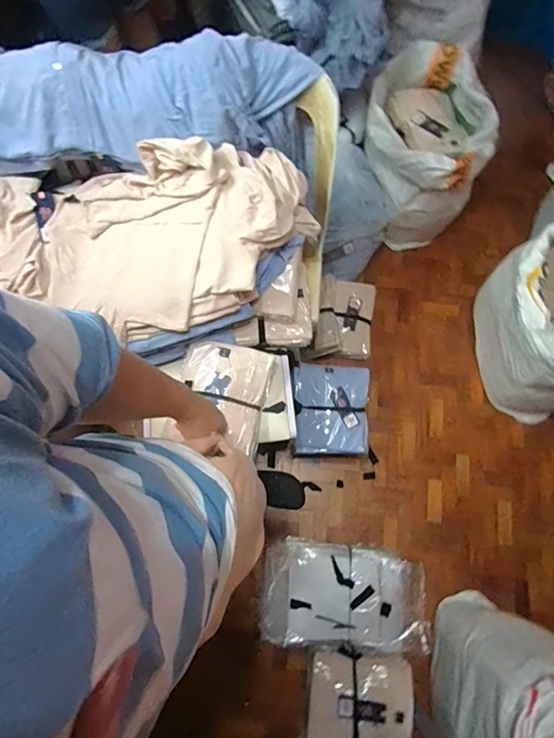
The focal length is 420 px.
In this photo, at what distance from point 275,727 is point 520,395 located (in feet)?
3.81

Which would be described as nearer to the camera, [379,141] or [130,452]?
[130,452]

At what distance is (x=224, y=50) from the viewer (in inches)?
31.89

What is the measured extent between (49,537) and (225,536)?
14.75 inches

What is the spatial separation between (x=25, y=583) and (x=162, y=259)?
0.81 m

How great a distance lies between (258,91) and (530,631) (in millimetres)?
1365

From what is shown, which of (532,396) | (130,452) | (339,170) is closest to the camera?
(130,452)

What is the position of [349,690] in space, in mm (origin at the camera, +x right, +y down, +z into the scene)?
(183, 812, 1061)

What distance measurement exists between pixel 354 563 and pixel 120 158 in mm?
1175

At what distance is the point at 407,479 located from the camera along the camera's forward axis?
4.393 ft

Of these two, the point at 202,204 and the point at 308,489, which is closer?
the point at 202,204

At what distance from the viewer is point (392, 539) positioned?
1301 millimetres

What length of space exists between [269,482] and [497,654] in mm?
712

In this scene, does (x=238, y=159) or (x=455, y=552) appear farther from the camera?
(x=455, y=552)

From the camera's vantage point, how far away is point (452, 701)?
1061 mm

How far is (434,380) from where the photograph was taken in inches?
56.61

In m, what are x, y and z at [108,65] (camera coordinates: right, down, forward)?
(-0.327, -0.590, 0.818)

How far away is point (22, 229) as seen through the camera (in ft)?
2.90

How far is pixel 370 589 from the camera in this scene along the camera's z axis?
1160 mm

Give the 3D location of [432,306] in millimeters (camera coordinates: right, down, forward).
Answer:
(549, -219, 1481)

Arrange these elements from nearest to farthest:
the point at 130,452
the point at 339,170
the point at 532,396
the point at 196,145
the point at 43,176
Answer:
the point at 130,452, the point at 196,145, the point at 43,176, the point at 532,396, the point at 339,170

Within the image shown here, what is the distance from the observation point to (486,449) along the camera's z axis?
1.38m

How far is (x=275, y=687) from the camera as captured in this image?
1184mm
